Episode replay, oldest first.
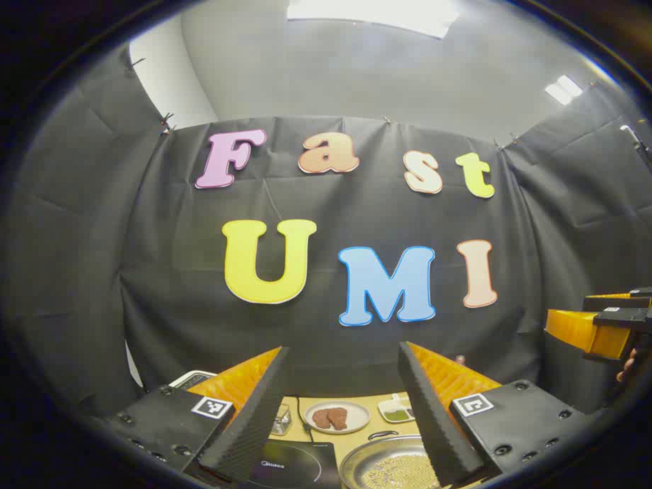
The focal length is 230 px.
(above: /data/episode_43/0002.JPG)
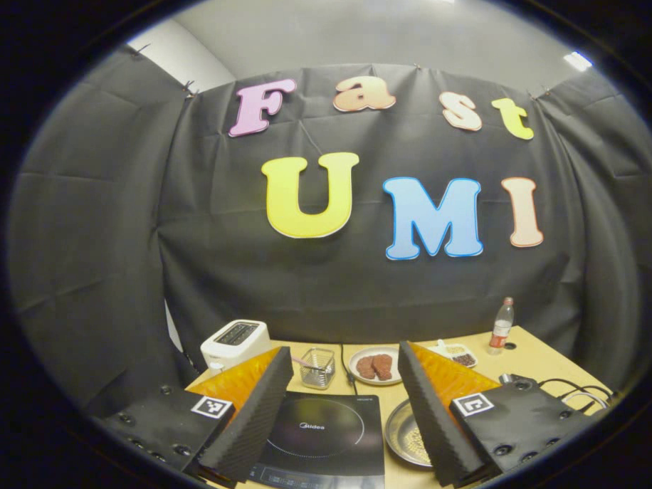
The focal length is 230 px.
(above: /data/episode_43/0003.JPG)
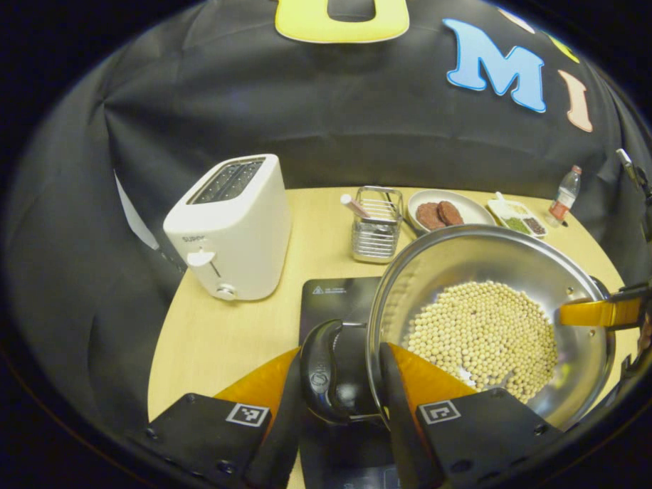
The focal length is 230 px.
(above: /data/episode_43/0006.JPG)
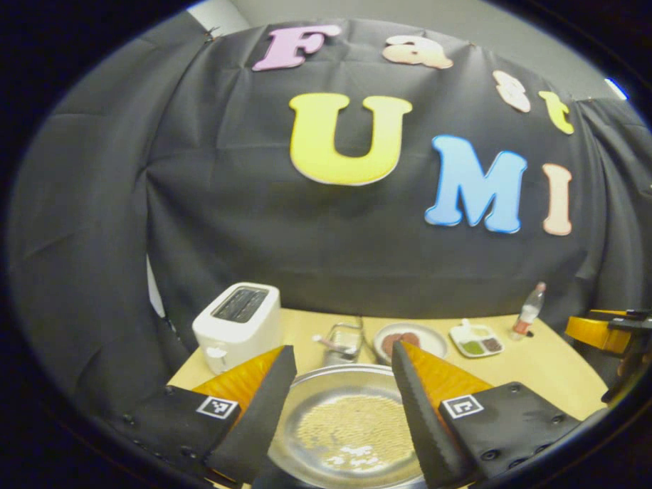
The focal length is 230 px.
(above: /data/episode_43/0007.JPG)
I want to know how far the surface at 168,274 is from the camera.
0.662 m.
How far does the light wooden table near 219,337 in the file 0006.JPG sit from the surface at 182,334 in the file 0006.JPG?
0.074 m.
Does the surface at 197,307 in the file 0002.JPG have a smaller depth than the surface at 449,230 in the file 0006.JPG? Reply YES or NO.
NO.
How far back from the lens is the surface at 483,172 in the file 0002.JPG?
1.022 m.
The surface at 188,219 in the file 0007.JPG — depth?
0.587 m.
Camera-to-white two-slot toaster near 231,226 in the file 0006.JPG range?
0.222 m.
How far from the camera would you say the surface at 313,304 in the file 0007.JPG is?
0.652 m.
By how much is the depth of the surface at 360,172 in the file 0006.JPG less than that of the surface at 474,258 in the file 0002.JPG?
0.321 m.
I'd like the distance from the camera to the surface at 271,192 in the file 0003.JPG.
0.779 m.
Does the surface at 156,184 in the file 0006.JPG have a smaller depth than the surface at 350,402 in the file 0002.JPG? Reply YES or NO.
YES.
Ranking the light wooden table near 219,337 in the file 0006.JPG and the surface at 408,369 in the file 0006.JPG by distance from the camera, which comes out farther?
The light wooden table near 219,337 in the file 0006.JPG.
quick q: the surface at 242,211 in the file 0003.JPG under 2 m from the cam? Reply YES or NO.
YES.
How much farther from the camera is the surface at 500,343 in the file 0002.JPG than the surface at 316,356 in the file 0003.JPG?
0.107 m.
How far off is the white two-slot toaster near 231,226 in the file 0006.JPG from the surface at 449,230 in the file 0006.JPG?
0.221 m.
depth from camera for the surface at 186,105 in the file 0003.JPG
0.806 m.
